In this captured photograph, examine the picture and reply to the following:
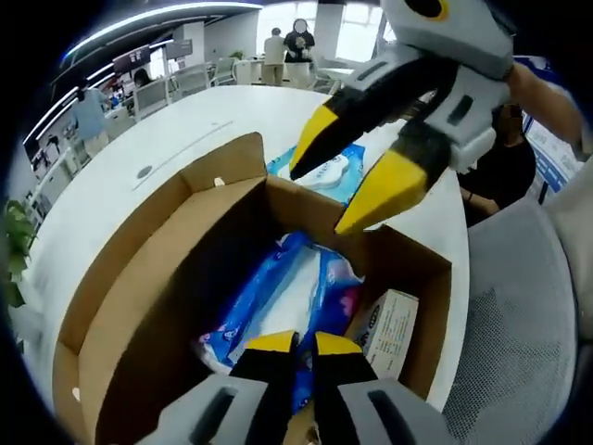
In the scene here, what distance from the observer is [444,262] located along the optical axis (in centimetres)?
11.0

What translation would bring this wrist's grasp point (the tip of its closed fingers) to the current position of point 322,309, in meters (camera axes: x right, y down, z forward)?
(0.014, -0.004, 0.003)

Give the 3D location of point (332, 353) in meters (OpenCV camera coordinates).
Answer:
(0.012, 0.052, 0.079)

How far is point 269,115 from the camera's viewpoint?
42.7 centimetres

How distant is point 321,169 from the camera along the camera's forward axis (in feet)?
0.753

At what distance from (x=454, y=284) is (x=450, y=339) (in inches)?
2.99

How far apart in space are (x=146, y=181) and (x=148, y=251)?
22.5cm

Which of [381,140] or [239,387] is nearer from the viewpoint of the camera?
[239,387]

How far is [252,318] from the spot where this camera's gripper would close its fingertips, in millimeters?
34

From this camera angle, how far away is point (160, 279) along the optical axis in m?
0.090

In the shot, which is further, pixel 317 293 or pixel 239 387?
pixel 317 293

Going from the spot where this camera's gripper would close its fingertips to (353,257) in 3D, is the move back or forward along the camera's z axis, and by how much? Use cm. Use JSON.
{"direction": "forward", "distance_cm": 2.8}

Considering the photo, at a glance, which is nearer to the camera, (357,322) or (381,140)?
(357,322)

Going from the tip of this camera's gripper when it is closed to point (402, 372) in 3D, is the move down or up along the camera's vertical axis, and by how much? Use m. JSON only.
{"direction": "down", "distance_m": 0.036}

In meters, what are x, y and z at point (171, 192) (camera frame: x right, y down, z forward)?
(-0.171, -0.062, 0.202)

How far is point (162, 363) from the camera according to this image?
88 mm

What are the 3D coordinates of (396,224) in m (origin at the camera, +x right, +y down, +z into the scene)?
(0.123, -0.022, 0.244)

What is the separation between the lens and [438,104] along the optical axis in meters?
0.061

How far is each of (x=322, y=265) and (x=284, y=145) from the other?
0.277 meters

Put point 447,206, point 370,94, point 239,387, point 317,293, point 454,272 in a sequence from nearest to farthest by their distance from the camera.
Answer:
1. point 239,387
2. point 370,94
3. point 317,293
4. point 454,272
5. point 447,206

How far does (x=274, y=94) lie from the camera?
22.69 inches

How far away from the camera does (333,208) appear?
129 mm

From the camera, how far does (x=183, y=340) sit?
0.349ft

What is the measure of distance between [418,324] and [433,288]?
1.11 inches

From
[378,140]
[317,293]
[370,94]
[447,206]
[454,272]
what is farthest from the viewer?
[378,140]

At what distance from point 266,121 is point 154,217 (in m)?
0.346

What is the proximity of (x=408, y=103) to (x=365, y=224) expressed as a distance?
86 mm
